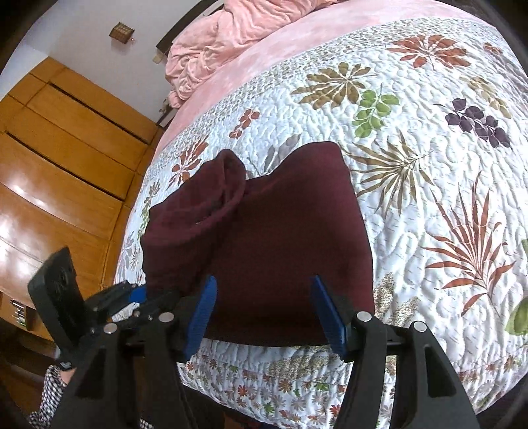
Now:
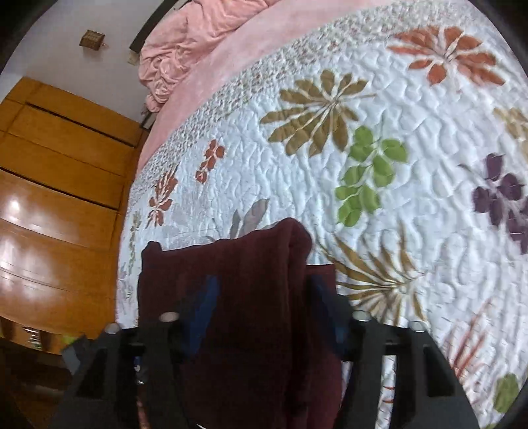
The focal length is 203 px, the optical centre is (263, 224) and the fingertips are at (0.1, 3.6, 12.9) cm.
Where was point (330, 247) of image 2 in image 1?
[352, 149]
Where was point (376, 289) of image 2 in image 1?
[391, 170]
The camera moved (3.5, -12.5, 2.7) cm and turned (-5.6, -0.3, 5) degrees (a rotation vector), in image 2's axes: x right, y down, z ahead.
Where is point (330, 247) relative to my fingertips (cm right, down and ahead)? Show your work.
In image 1: (352, 149)
Lens distortion: too large to triangulate
Depth ≈ 15.7 cm
Right of the camera ≈ 5.4 cm
Down from the camera ≈ 1.8 cm
From the fingertips = (right, down, depth) - fingertips = (5.4, 1.8, 15.7) - (0.1, 3.6, 12.9) = (5.3, -1.8, 2.8) cm
Between the fingers? no
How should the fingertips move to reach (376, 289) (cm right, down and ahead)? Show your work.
In image 1: (391, 170)
Lens distortion: too large to triangulate
Depth ≈ 12.5 cm
Right of the camera ≈ 8.1 cm
Down from the camera ≈ 4.7 cm
From the fingertips = (right, down, depth) - fingertips = (8.1, 4.7, 12.5) - (0.1, 3.6, 12.9) = (8.0, 1.1, -0.4) cm
Between the fingers? no
